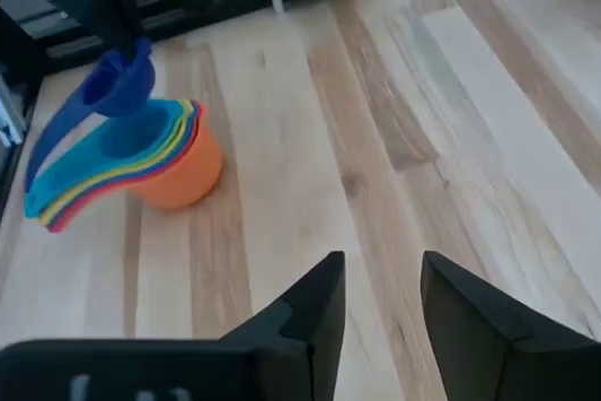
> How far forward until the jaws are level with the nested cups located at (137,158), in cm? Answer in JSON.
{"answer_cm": 16.2}
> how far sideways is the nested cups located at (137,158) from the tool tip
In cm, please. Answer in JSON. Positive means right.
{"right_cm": -16.5}
